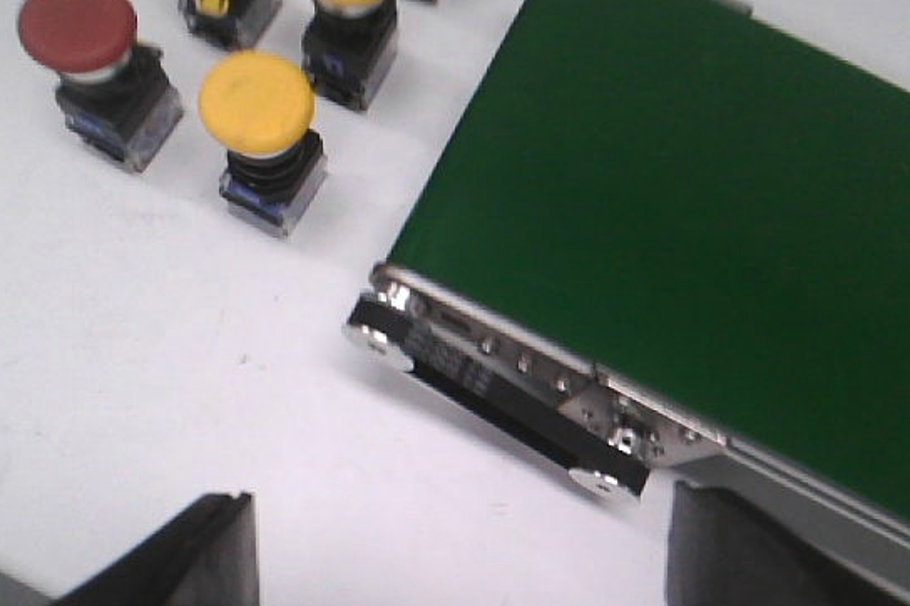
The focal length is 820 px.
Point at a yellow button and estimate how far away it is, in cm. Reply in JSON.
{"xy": [256, 97], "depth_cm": 27.8}
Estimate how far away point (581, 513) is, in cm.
32.9
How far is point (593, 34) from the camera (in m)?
0.305
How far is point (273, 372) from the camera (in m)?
0.329
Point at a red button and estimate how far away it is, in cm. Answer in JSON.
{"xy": [76, 30], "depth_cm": 27.6}
